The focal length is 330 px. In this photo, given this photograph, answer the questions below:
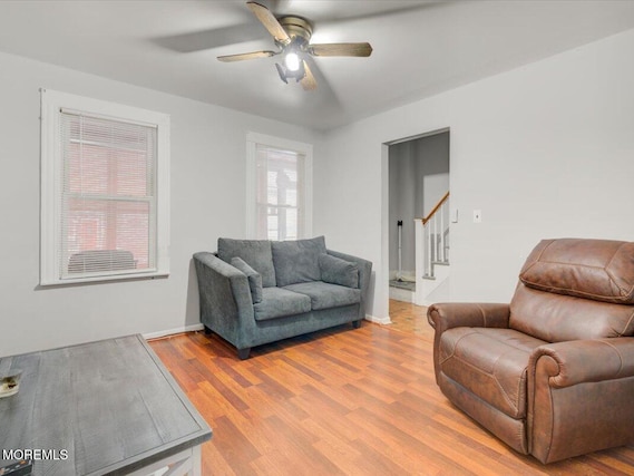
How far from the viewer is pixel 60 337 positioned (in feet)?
8.98

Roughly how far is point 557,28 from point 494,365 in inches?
85.3

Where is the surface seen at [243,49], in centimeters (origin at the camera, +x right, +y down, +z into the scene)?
(-55, -140, 244)

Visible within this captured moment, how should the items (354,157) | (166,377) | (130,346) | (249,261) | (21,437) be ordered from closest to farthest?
(21,437) < (166,377) < (130,346) < (249,261) < (354,157)

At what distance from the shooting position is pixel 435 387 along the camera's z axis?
2.33 meters

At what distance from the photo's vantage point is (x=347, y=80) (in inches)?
116

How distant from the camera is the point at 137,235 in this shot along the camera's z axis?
315 centimetres

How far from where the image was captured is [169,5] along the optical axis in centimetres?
194

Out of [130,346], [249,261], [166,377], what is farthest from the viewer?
[249,261]

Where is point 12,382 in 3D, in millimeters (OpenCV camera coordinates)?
(-1233, 587, 1319)

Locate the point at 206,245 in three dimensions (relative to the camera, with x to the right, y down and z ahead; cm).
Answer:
(-120, 8, 356)

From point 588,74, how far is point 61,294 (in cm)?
441

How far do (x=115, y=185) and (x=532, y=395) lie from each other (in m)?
3.43

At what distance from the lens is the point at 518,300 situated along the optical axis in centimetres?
226

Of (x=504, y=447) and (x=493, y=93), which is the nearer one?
(x=504, y=447)

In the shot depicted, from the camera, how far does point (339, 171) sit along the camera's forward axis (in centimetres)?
441

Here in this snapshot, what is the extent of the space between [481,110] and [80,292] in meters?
3.87

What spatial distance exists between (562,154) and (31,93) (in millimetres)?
4147

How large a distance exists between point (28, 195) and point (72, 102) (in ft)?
2.83

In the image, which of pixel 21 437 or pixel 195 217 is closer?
pixel 21 437

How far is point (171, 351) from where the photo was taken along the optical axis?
2941 millimetres

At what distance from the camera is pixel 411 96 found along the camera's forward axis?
331 centimetres

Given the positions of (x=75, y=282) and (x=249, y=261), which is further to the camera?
(x=249, y=261)
